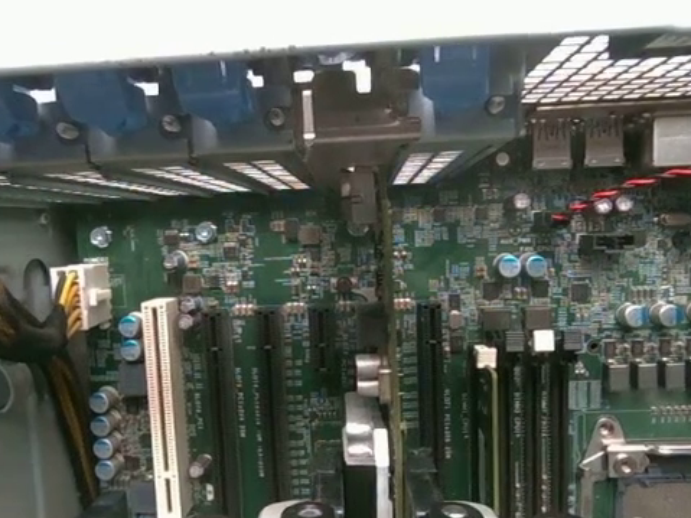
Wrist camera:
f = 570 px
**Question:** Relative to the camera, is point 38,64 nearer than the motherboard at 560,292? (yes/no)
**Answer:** Yes.

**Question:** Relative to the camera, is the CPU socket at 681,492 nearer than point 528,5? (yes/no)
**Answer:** No.

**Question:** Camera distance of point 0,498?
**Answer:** 17.9 centimeters, roughly.

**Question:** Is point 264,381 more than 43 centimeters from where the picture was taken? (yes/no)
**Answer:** No.

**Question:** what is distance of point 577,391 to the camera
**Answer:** Around 21.6 centimeters.

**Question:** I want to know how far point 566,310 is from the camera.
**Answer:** About 21.5 centimeters from the camera.

